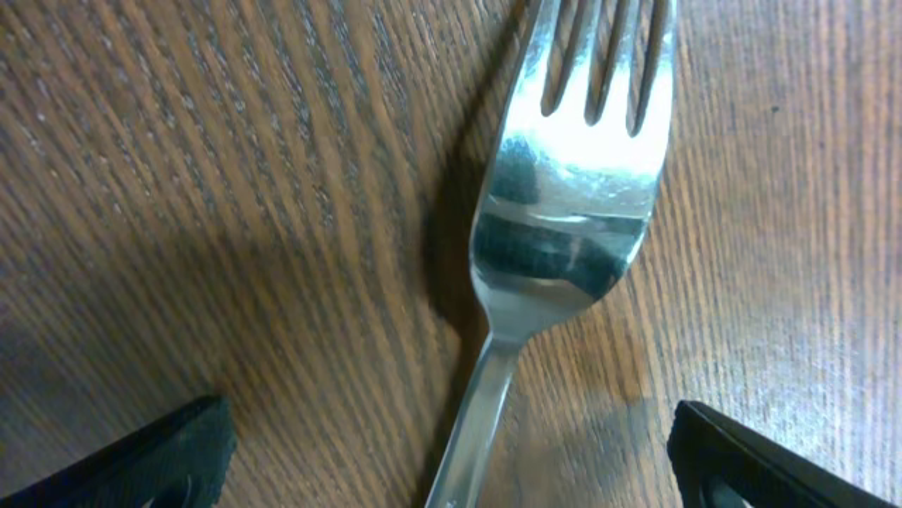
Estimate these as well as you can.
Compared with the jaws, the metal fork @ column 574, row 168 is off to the right.
